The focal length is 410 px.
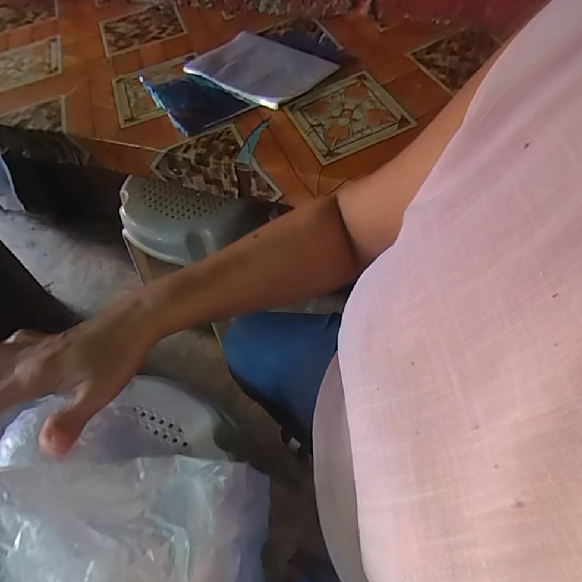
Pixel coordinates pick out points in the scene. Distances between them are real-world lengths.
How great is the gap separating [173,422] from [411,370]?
0.421 m

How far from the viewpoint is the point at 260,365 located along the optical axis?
62.6 cm

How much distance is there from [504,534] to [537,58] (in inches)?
8.23

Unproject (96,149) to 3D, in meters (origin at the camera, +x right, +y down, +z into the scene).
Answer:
(-0.268, -0.194, 0.557)

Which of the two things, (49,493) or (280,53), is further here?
(280,53)

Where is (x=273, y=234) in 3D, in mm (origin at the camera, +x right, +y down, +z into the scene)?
(-15, -50, 365)

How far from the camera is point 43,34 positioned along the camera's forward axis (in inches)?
28.87

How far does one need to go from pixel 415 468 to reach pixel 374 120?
0.466 meters

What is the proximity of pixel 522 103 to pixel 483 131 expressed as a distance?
0.021m

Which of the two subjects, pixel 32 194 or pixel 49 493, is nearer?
pixel 49 493

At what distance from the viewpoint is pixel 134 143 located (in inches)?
21.23

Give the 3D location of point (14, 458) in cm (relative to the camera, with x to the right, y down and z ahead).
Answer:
(-19.9, 12.0, 29.4)

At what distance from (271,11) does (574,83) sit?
740 mm

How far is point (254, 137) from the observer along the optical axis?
526mm

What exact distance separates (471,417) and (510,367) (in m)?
0.030

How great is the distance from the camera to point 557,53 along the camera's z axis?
190 mm

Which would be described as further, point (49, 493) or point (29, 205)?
point (29, 205)

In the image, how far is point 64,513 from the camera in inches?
9.07

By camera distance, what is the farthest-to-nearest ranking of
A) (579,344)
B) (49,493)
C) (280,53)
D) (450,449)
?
(280,53), (49,493), (450,449), (579,344)

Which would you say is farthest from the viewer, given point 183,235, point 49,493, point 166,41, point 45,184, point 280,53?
point 45,184

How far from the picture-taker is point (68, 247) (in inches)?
54.81

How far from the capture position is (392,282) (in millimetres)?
242

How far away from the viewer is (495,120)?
207 mm
